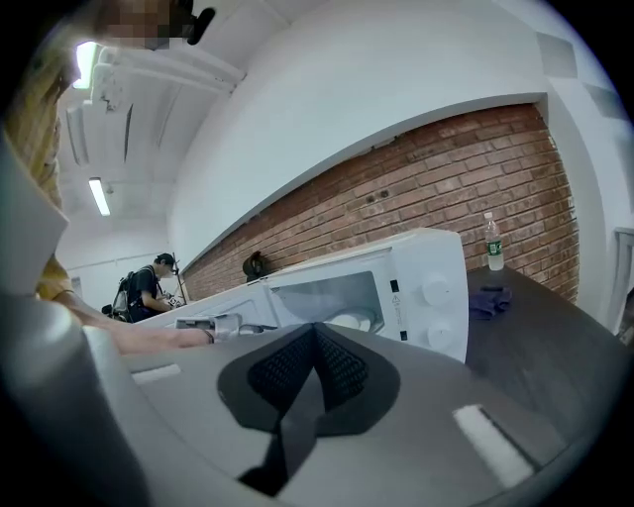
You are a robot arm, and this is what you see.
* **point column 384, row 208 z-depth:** 67.1 centimeters.
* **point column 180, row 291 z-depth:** 271.0 centimeters.
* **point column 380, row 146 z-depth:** 61.5 centimeters.
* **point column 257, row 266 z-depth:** 104.8 centimeters.
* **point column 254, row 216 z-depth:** 115.1 centimeters.
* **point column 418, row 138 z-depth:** 52.2 centimeters.
